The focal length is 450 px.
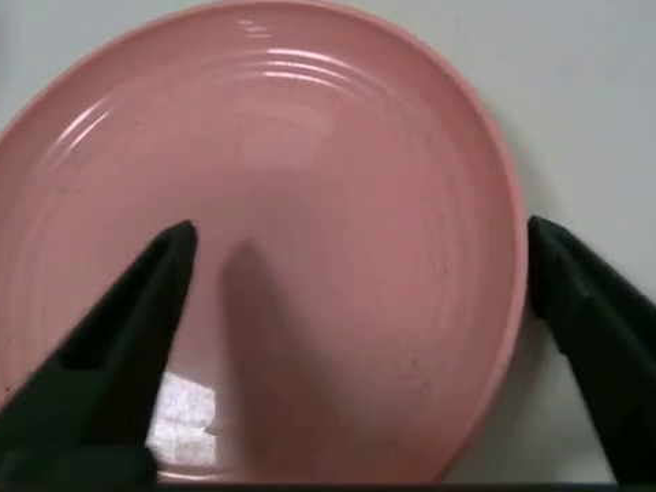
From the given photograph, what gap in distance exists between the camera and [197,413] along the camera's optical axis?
12.2cm

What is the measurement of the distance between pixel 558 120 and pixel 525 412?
81mm

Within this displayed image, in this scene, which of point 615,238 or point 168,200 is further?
point 168,200

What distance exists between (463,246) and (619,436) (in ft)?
0.168

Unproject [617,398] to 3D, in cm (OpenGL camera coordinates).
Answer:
(5.4, -2.8, -8.2)

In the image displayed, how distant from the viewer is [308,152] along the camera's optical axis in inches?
5.34

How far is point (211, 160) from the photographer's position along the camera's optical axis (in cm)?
14.3

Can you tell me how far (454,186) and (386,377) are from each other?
2.08 inches

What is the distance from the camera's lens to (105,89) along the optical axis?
14.8 cm

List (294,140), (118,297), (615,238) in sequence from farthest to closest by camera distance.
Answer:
(294,140) > (615,238) > (118,297)

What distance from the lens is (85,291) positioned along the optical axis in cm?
13.8

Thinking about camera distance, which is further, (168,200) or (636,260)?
(168,200)

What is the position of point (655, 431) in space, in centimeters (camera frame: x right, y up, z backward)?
(5.5, -3.1, -7.5)

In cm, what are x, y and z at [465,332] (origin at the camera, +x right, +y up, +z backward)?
(3.3, -2.1, -10.7)

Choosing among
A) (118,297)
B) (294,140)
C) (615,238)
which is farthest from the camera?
(294,140)

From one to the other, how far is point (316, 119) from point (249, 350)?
71mm

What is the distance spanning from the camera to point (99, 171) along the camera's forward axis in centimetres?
14.8

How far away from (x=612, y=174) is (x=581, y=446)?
0.229 ft

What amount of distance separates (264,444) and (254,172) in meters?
0.078

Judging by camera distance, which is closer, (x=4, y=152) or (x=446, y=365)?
(x=446, y=365)

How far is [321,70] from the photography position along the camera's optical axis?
137 mm

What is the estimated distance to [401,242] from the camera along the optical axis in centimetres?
12.2

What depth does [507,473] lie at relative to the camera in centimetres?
10.6
